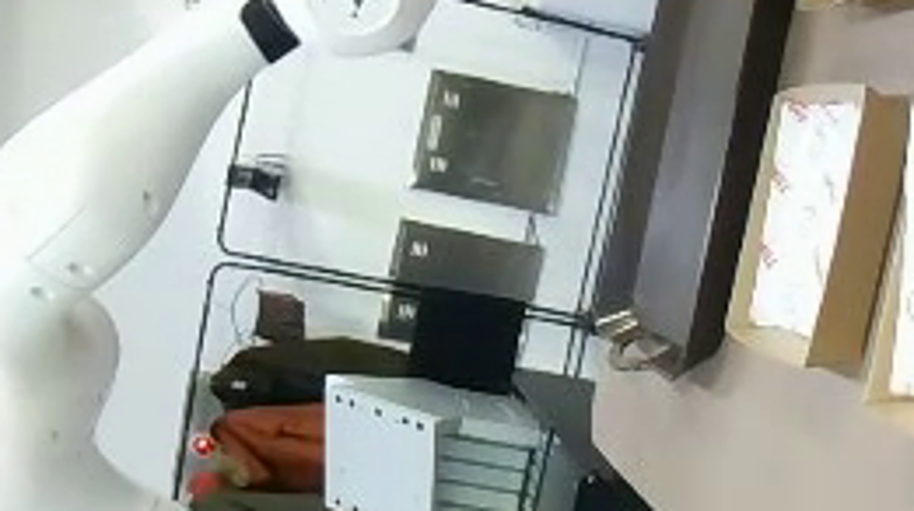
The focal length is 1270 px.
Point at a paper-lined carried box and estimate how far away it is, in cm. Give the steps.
Location: (810, 278)
Edge pixels: (791, 360), (850, 87)
Apparent span = √((850 - 791)² + (360 - 87)²) = 279 px
Real span ≈ 14.6 cm
Depth = focal length · real span / apparent span = 1270 · 14.6 / 279 = 66.5 cm
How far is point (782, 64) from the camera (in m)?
0.805
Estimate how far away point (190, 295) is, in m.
4.487
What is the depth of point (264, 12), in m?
0.665
